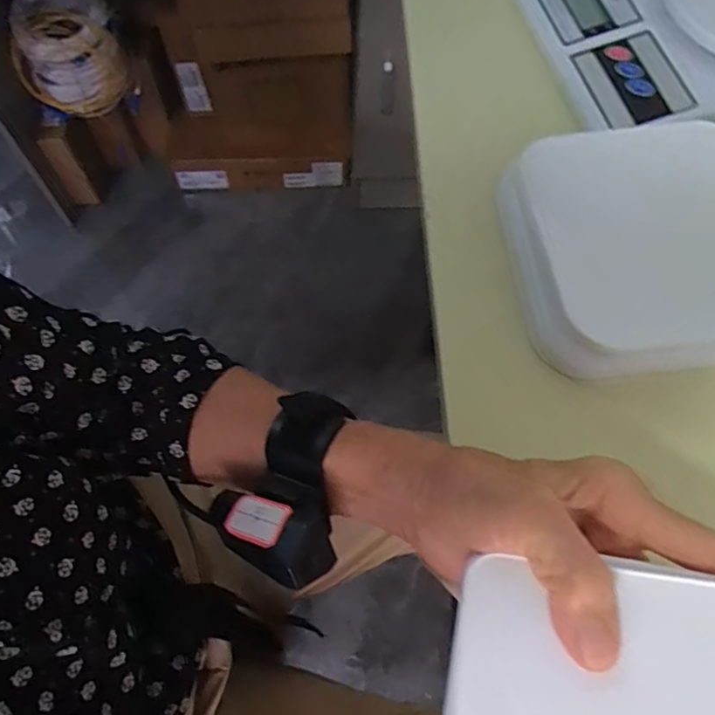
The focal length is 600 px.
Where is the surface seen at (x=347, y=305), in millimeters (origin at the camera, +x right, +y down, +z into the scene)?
(-20, -101, 1179)

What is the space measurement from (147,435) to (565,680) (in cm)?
24.4

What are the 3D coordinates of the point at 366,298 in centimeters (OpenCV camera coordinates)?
(1.6, -11.6, 117.6)

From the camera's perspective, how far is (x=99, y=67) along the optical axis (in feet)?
3.65

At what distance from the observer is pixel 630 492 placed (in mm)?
244

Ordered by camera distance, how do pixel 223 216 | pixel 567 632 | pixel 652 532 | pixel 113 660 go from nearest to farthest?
pixel 567 632
pixel 652 532
pixel 113 660
pixel 223 216

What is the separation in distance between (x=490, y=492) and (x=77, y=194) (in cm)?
126.0

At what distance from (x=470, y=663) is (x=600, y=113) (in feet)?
1.10

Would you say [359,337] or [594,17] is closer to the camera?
[594,17]

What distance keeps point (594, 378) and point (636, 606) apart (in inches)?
5.33

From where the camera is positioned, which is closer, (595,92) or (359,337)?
(595,92)

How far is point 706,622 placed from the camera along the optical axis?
220 mm

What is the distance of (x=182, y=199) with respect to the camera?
135.5 cm

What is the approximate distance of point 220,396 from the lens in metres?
0.34

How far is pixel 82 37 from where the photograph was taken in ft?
3.56

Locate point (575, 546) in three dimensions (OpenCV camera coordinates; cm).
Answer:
(7.8, 6.8, 21.8)

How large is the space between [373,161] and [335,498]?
38.84 inches

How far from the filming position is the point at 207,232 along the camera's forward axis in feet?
4.25

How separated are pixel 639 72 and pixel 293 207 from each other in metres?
1.04

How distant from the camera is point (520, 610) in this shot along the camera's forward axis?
0.24m

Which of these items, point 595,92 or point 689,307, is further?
point 595,92

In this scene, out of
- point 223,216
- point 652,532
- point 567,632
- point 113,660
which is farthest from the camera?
point 223,216

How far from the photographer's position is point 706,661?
21.8 cm
